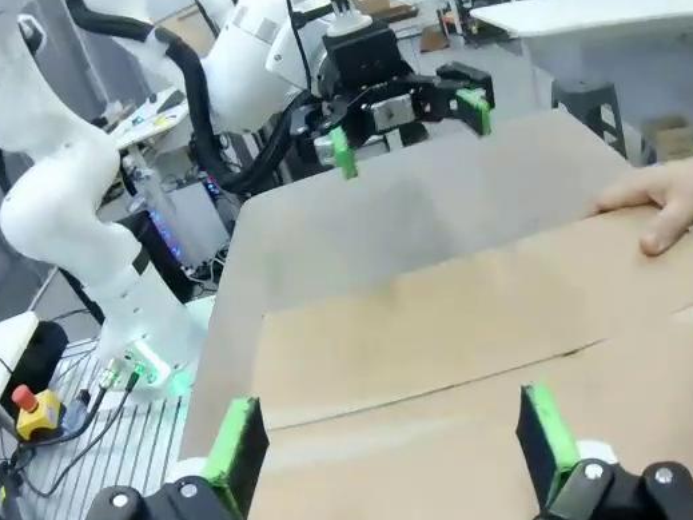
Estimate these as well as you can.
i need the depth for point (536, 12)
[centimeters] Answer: 145.2
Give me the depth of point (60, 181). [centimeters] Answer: 54.7
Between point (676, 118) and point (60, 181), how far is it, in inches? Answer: 89.7
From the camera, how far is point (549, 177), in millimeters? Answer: 595
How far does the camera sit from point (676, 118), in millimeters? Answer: 1766
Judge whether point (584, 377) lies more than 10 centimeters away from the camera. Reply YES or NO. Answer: YES
